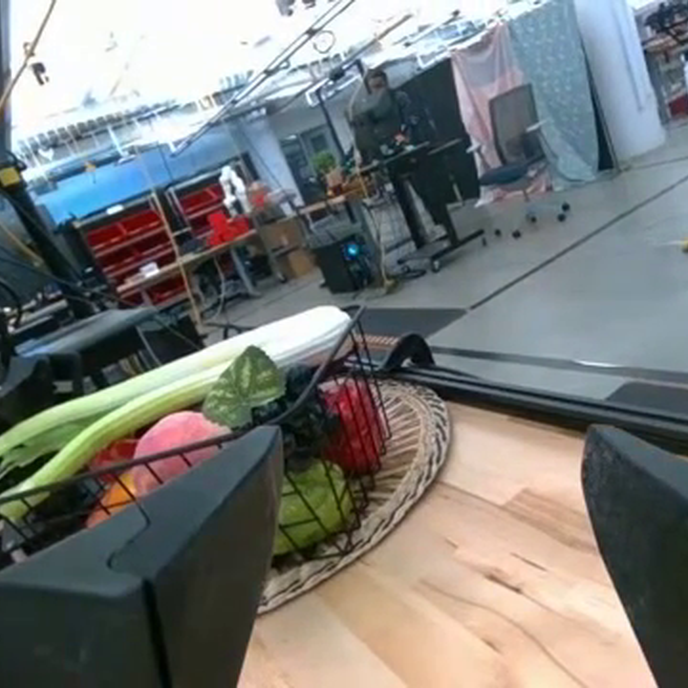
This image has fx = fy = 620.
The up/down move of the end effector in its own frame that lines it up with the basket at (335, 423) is 158 millimetres down.
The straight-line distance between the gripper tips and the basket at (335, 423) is 351 millimetres.
